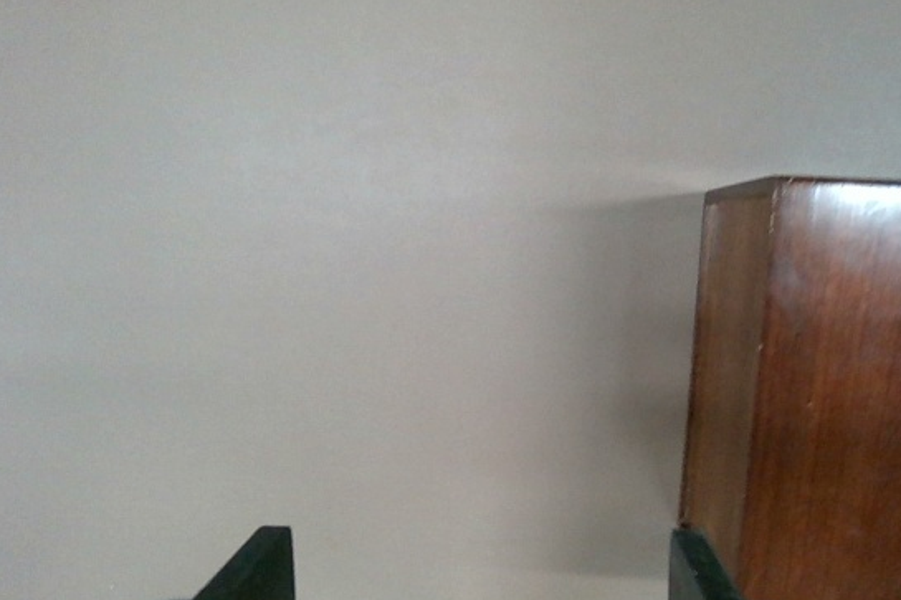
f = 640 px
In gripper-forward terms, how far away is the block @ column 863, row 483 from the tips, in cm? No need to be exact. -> 27 centimetres
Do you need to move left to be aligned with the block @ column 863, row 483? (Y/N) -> N
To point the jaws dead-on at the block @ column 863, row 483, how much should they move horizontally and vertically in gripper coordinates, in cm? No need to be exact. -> right 25 centimetres / down 7 centimetres
